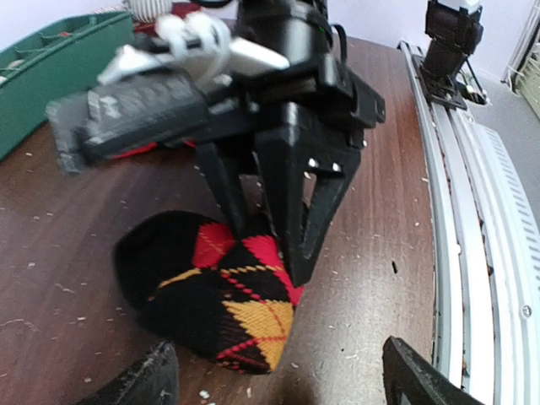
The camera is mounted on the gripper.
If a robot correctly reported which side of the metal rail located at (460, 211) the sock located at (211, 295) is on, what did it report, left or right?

left

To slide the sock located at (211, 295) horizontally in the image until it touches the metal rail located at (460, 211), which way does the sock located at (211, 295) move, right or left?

right

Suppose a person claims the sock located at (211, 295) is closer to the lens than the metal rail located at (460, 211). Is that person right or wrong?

right

